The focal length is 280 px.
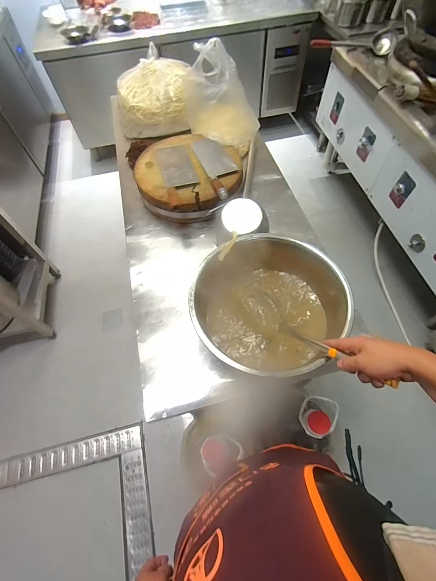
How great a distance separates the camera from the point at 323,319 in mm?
683

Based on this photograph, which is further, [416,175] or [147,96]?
[416,175]

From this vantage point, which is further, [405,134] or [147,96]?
[405,134]

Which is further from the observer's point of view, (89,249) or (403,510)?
(89,249)

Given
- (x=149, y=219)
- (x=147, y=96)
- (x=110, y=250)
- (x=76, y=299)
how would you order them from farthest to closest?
(x=110, y=250), (x=76, y=299), (x=147, y=96), (x=149, y=219)

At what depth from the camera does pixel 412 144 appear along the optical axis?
1.201m

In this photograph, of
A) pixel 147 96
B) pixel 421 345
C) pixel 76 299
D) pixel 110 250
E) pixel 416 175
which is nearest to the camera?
pixel 147 96

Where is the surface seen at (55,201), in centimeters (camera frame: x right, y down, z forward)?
(-132.9, -72.6, 231.0)

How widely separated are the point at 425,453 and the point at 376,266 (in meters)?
1.006

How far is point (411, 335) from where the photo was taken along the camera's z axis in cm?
153.5

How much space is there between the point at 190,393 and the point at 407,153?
136.6cm

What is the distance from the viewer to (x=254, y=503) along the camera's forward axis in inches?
12.83

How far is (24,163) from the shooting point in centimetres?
196.5

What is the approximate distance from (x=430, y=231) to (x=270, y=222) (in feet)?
2.547

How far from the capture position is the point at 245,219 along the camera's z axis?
799 mm

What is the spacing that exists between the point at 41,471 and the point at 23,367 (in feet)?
1.697

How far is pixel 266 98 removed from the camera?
235.8cm

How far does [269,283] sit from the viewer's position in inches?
29.57

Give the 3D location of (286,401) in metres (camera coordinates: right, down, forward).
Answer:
(0.241, 0.390, 0.974)

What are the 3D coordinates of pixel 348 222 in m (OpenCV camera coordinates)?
(0.949, -0.496, 2.011)

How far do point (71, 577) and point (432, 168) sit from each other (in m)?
2.265

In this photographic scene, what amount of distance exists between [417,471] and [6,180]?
8.216 feet

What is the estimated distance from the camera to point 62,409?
1.528 meters
